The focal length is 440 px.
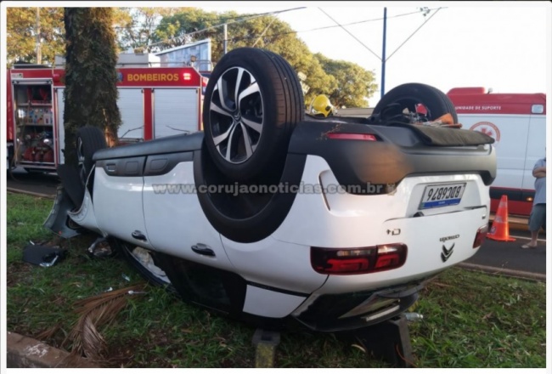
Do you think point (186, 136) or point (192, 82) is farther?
point (192, 82)

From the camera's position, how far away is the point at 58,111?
11.3 m

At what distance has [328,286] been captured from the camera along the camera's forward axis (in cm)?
223

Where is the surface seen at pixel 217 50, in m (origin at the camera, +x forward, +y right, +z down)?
(32.38, -4.25, -9.95)

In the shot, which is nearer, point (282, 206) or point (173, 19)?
point (282, 206)

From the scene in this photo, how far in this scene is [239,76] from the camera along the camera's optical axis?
2467 millimetres

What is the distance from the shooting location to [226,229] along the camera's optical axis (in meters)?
2.47

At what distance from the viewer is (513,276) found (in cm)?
452

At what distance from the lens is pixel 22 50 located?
23.5 metres

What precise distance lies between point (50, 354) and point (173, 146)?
1.53 m

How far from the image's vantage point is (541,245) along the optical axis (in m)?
6.77

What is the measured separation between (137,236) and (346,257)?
174cm

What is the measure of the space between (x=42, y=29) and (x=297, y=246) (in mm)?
26669

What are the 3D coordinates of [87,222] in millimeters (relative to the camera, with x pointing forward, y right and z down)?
(4066, -1725, 323)

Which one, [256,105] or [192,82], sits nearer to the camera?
[256,105]

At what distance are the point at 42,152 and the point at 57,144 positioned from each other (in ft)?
2.21

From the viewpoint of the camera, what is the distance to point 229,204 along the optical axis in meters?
2.59

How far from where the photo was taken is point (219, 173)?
8.79 feet

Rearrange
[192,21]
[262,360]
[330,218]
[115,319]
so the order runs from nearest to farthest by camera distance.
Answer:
[330,218], [262,360], [115,319], [192,21]

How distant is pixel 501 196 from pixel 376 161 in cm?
664

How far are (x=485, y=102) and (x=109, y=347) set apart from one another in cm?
768

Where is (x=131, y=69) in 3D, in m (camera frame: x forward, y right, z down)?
(11.14, -3.64, -2.95)

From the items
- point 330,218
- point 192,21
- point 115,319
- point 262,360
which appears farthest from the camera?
point 192,21
